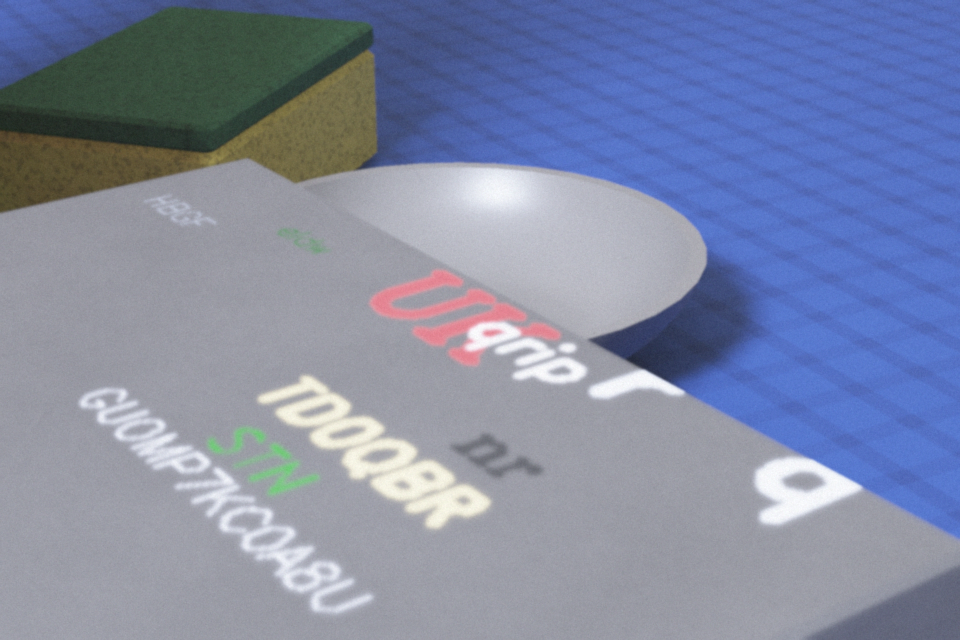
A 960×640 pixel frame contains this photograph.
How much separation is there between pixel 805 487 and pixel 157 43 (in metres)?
0.287

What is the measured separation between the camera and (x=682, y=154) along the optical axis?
44.4 centimetres

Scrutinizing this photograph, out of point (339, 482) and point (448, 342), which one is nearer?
point (339, 482)

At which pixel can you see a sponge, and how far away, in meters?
(191, 104), 0.369 meters

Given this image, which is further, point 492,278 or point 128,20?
point 128,20

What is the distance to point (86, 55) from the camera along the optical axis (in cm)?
40.5

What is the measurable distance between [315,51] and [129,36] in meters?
0.048

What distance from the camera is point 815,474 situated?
0.530 ft

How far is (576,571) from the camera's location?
0.147 metres

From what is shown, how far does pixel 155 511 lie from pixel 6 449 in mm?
20

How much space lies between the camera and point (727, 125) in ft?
1.525

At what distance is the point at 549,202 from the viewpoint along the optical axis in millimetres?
365

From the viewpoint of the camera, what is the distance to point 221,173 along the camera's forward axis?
239 mm

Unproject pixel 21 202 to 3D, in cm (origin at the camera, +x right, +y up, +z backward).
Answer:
(-9.8, 2.5, -37.8)

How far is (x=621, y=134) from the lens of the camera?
459 mm

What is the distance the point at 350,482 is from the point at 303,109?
0.245m

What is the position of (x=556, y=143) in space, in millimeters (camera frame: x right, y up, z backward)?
(20, 45, -453)

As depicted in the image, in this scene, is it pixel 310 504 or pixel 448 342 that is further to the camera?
pixel 448 342
